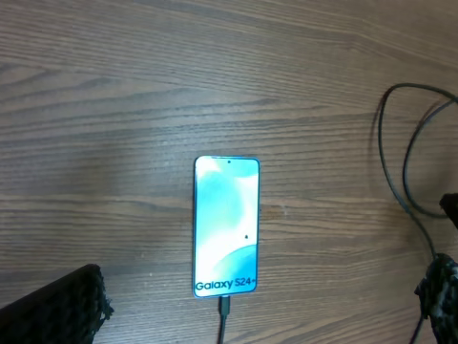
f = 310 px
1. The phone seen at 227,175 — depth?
About 35.3 cm
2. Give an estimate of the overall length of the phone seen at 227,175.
About 15.8 cm
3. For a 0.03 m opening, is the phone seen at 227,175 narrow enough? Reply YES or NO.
NO
